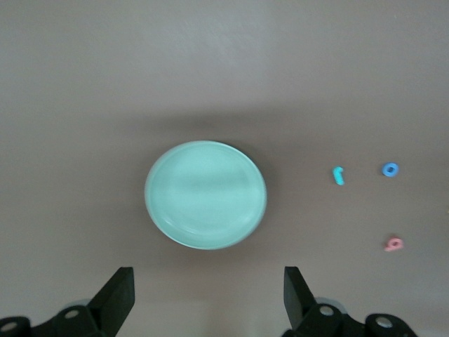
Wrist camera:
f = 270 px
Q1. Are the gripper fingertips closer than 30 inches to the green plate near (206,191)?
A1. Yes.

